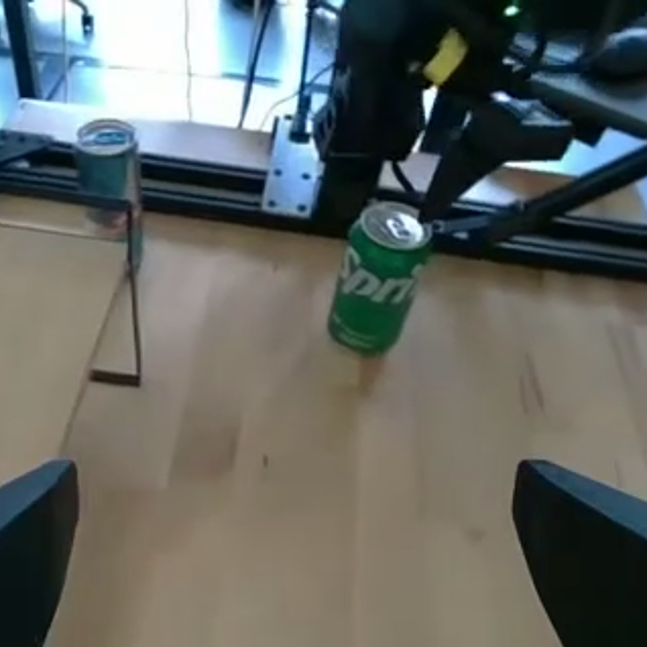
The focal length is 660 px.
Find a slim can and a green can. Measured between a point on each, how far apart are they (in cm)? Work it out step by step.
Slim can: at (106, 135), depth ~ 53.4 cm
Green can: at (387, 253), depth ~ 48.7 cm
Difference in the image plane ~ 24.0 cm
Depth difference = 53.4 - 48.7 = 4.7 cm
Straight-line distance = sqrt(difference in the image plane**2 + depth difference**2) = sqrt(24.0**2 + 4.7**2) = 24.5 cm
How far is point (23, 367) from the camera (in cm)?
36.3
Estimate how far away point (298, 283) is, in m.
0.631
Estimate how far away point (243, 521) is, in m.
0.474
